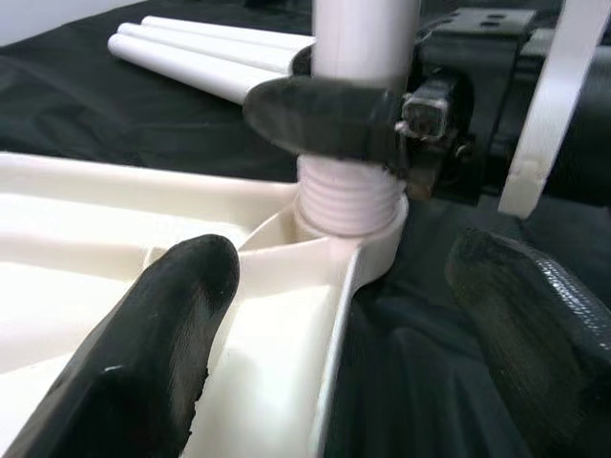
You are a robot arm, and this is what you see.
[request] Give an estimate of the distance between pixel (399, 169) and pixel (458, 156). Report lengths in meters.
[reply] roughly 0.017 m
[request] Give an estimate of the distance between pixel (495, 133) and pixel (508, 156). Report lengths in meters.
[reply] roughly 0.007 m
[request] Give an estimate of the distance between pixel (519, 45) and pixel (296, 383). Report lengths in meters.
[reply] roughly 0.131 m
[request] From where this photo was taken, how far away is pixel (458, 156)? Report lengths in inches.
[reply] roughly 4.5 in
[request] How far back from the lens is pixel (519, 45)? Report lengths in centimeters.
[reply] roughly 10.0 cm
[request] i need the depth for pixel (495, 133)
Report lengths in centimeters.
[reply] roughly 10.6 cm
